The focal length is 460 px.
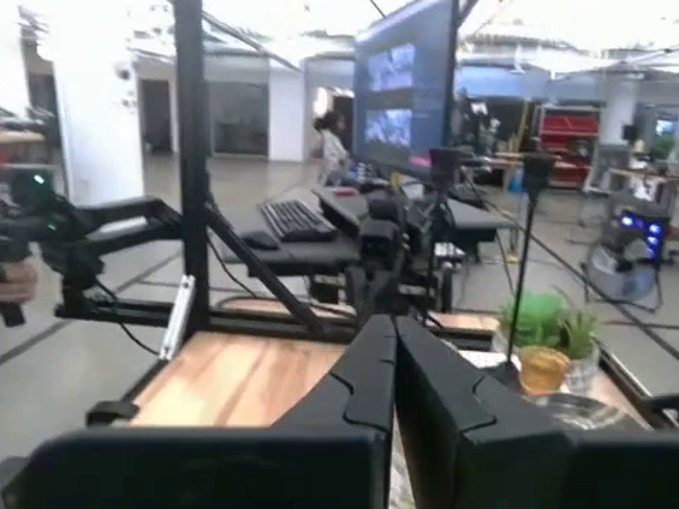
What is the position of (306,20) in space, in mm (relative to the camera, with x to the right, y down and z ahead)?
(-334, -2362, 4653)

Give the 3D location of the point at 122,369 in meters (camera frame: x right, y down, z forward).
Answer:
(-1.099, 0.585, 2.346)

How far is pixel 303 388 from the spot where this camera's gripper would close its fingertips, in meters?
0.615

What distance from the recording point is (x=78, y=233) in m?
0.858

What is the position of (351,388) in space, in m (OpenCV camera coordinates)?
(0.002, 0.020, 0.069)

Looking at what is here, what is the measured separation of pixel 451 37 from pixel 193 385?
2.779 ft

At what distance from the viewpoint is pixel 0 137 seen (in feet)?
10.893

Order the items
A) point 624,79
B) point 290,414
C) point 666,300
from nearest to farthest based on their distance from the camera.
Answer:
point 290,414
point 666,300
point 624,79

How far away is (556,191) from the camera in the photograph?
5569 mm

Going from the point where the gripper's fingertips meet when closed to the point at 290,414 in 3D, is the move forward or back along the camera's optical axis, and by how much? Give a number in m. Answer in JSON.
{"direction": "back", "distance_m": 0.047}

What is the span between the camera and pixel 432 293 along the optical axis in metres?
0.649

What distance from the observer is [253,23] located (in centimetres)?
461.0

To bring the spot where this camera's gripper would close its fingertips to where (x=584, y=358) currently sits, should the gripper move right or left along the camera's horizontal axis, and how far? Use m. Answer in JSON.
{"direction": "right", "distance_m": 0.291}

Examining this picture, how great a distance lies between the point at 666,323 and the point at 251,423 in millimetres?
3658

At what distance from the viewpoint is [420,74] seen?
3.634 ft

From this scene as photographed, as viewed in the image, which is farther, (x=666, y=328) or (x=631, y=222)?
(x=631, y=222)

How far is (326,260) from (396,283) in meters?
0.512

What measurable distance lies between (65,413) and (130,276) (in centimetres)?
176.2

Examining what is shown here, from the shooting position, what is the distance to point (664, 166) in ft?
15.690

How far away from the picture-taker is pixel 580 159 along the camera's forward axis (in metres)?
5.120

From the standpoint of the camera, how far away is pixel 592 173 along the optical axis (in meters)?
5.108

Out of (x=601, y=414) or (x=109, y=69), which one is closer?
(x=601, y=414)

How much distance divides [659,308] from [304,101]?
3.767m

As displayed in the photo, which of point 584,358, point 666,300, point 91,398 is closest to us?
point 584,358

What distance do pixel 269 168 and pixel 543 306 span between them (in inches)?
172.00

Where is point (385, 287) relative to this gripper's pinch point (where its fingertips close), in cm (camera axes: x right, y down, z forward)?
(4.9, 2.6, 51.5)

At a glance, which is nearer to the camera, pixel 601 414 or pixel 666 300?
pixel 601 414
